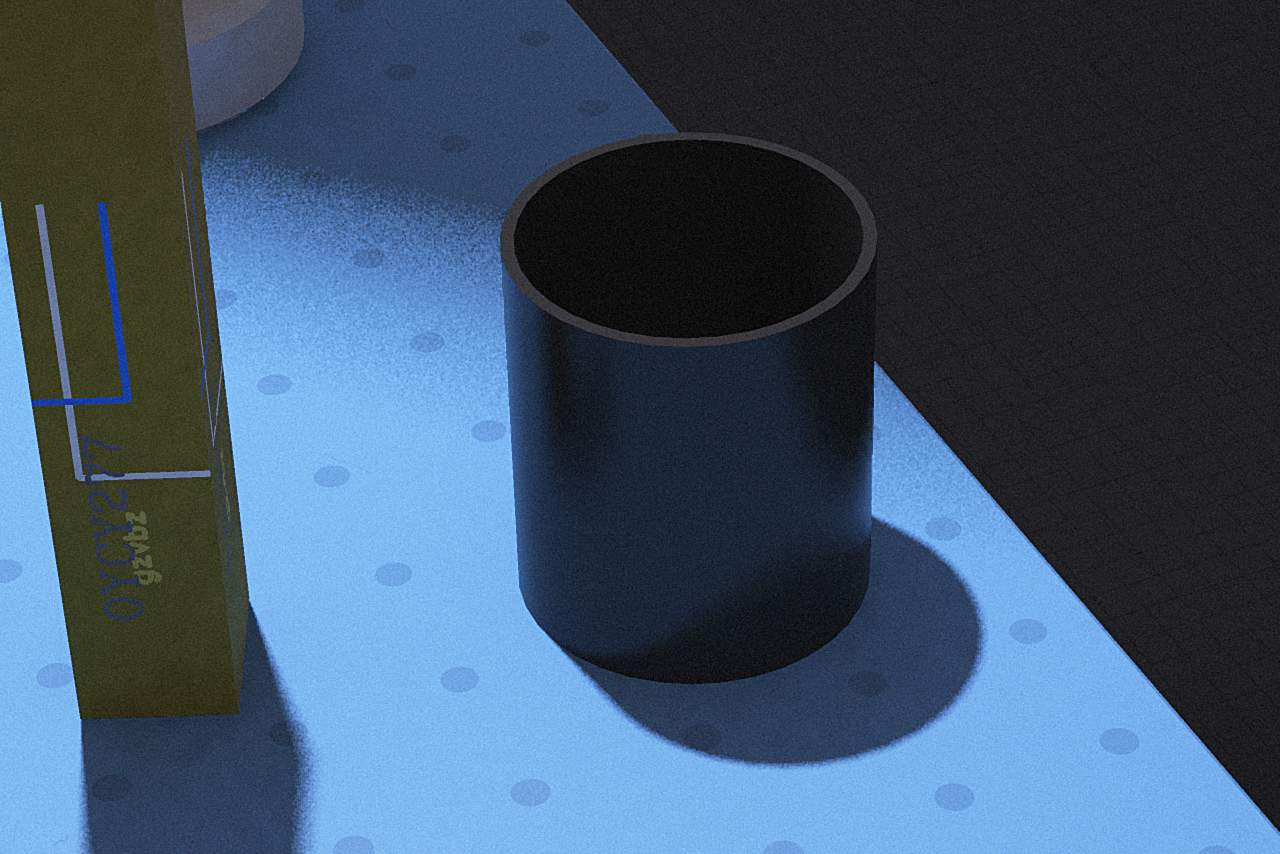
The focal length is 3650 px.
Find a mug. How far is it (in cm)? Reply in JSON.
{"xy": [691, 442], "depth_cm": 78.2}
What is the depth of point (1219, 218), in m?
2.38
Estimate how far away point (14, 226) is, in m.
0.74
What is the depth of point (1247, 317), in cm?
229.4
